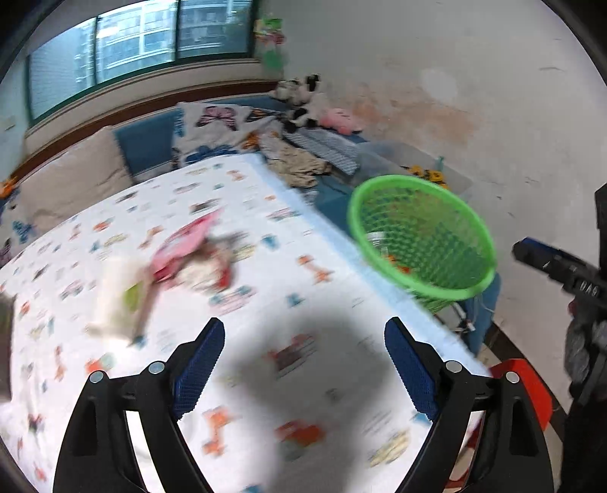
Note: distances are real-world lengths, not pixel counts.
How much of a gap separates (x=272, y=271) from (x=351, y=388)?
16.3 cm

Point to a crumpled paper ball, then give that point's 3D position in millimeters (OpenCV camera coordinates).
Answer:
(209,266), at (-95, 8, 224)

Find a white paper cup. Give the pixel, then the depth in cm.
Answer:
(114, 296), 17.5 cm

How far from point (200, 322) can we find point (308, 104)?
1280 millimetres

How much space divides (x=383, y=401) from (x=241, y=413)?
0.133 metres

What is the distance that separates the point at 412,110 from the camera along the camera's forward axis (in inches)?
32.05

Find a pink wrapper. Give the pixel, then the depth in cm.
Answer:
(186, 243), 20.4 cm

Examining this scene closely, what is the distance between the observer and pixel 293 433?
16.0 centimetres

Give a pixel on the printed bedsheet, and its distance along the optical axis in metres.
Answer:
(304,311), 0.250 metres

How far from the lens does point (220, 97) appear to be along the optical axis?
3.754ft

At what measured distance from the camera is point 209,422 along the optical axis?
15.7cm

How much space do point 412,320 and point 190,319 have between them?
0.828 ft

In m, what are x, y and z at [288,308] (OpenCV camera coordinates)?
(-0.016, 0.055, 0.251)

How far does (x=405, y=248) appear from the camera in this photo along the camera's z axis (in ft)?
1.717

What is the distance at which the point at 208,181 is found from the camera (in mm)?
432

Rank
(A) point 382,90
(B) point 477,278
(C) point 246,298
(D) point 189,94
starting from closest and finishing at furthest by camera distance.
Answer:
1. (C) point 246,298
2. (B) point 477,278
3. (A) point 382,90
4. (D) point 189,94

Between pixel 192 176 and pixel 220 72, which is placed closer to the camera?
pixel 192 176

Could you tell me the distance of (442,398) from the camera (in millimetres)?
56

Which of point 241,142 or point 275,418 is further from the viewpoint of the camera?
point 241,142

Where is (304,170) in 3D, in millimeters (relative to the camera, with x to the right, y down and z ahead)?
(8, -412, 1046)

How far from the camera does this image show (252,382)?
19.1 cm
